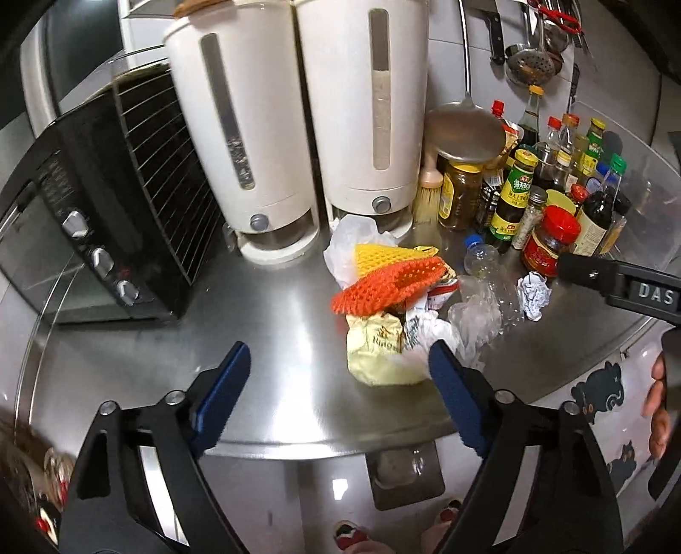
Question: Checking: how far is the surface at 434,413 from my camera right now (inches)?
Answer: 10.1 in

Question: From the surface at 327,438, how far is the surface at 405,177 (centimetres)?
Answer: 34.4 cm

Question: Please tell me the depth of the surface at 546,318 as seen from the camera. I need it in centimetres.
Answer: 31.1 cm

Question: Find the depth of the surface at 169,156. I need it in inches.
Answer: 12.1 in

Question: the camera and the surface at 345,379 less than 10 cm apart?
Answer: no

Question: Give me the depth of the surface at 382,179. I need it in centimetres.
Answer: 33.1 cm

